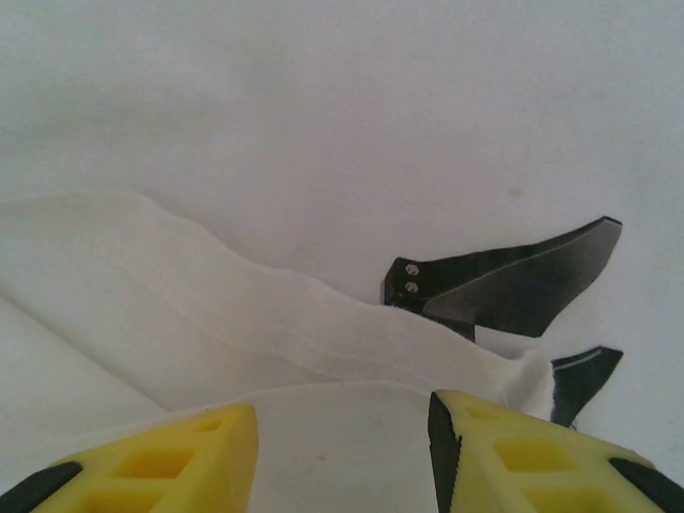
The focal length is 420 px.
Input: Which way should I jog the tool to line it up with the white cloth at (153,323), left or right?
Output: left
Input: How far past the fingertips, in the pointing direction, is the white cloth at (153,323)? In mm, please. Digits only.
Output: 16
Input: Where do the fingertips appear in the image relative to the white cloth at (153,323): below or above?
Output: below
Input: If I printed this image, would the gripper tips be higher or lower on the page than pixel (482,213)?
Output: lower
